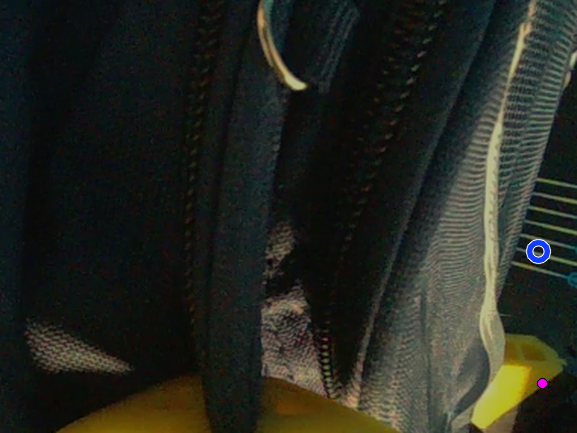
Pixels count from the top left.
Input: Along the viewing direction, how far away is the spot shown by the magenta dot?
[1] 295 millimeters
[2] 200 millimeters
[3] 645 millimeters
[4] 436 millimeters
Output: [1] 295 millimeters
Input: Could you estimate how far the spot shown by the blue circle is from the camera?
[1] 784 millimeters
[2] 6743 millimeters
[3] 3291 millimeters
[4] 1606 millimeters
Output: [1] 784 millimeters
